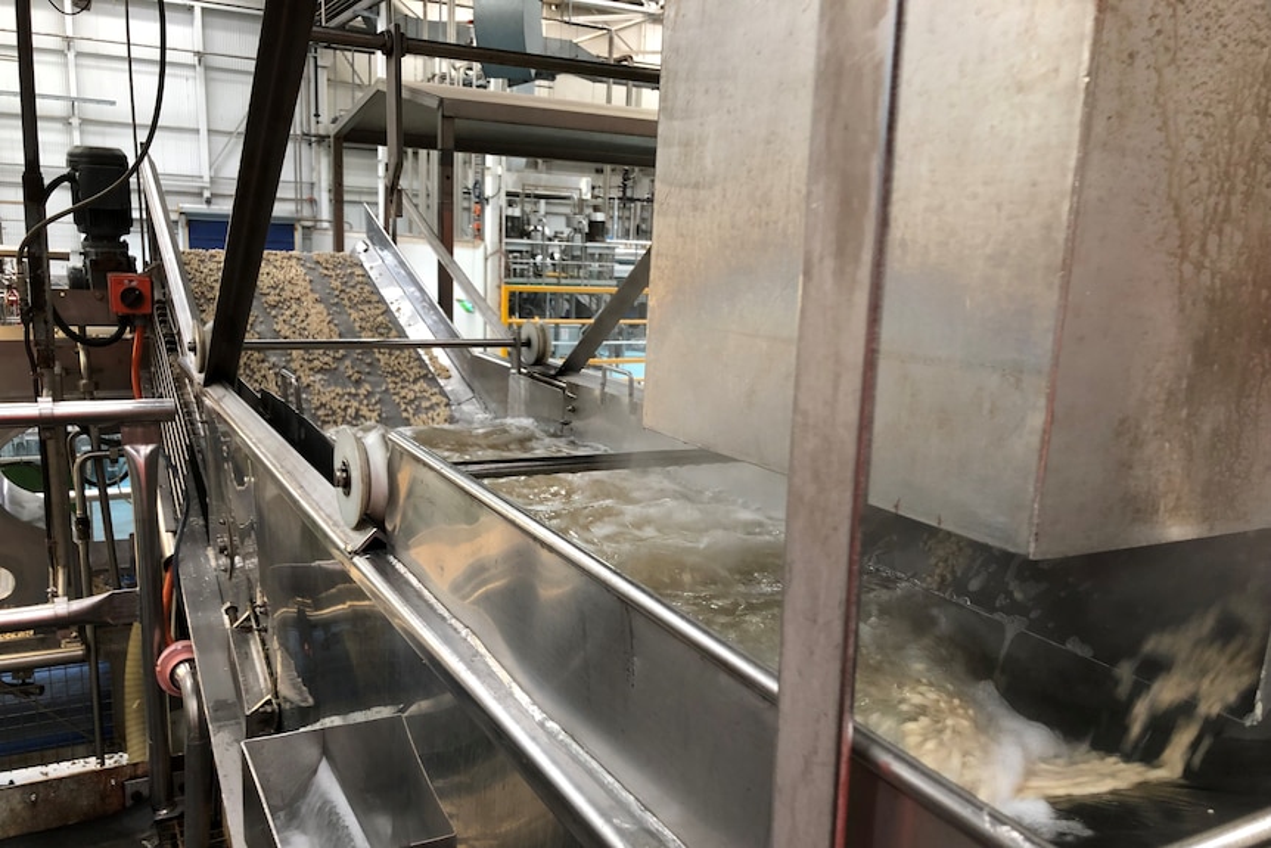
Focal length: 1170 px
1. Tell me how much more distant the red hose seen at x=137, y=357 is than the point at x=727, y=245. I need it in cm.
Approximately 186 cm.
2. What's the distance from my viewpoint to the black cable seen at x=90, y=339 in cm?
Approximately 319 cm.
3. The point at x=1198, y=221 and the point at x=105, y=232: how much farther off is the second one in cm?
Approximately 225 cm.
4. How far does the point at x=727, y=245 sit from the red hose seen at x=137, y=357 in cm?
Approximately 236 cm.
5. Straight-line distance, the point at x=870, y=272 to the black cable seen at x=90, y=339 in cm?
Approximately 273 cm.
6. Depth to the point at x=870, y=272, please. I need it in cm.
Approximately 105 cm.
